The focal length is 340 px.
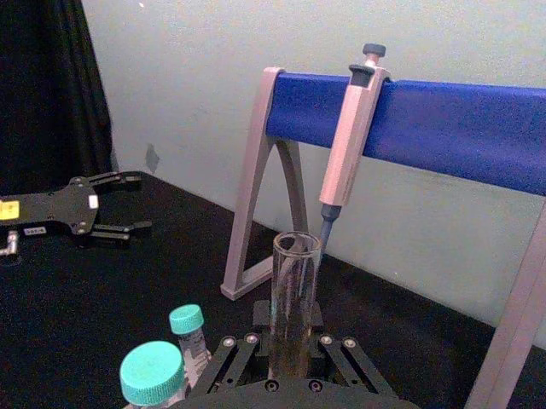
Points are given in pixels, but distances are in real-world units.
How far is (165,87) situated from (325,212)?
1.789ft

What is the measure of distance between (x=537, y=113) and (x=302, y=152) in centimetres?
32.1

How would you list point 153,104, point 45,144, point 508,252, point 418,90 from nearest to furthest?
point 418,90 → point 508,252 → point 153,104 → point 45,144

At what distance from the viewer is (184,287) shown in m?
0.450

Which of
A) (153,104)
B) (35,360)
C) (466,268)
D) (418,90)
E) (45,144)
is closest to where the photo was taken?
(418,90)

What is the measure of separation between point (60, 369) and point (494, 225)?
0.473 meters

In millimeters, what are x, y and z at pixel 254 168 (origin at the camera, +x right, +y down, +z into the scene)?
(-19, -42, 385)

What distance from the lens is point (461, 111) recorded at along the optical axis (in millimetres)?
249

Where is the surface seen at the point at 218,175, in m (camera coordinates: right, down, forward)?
(-0.105, -0.058, 0.674)

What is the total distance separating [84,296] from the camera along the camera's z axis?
0.425 metres

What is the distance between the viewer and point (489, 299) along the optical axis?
0.391 m

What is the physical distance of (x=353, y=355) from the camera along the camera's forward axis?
129 mm

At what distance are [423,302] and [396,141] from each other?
0.805ft

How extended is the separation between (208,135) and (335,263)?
1.145ft

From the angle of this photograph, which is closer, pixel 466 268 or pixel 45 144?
pixel 466 268

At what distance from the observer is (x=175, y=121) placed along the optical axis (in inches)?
28.24

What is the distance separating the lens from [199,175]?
0.719 metres

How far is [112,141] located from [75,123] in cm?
10.2

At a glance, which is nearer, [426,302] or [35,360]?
[35,360]

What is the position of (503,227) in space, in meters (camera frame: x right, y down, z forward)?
(0.250, 0.024, 0.358)

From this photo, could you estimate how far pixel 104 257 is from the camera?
0.509 m

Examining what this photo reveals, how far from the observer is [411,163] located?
275mm

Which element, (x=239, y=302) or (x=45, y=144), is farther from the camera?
(x=45, y=144)
